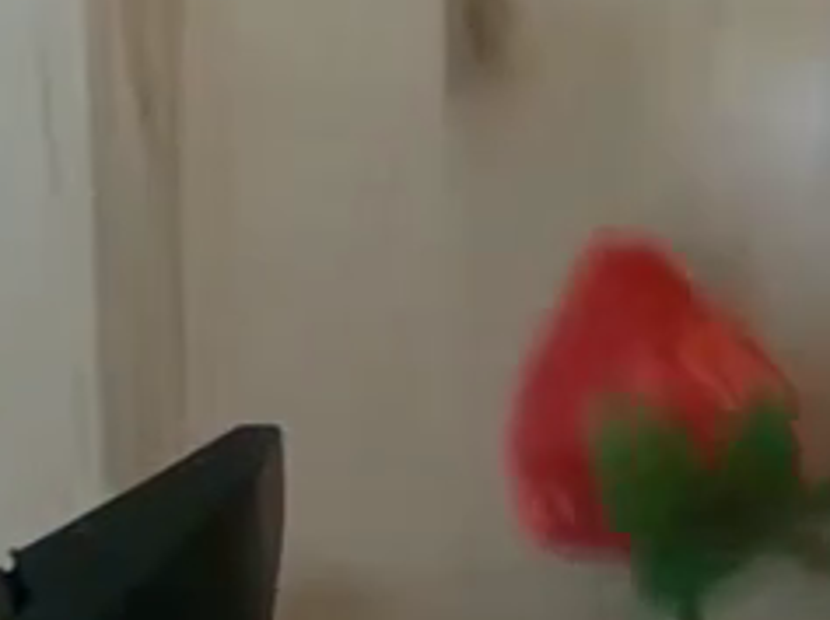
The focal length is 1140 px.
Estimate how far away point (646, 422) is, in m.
0.131
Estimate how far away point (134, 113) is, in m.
0.141
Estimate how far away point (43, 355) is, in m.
0.146
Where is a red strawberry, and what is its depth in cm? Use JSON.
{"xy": [646, 352], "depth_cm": 13.1}
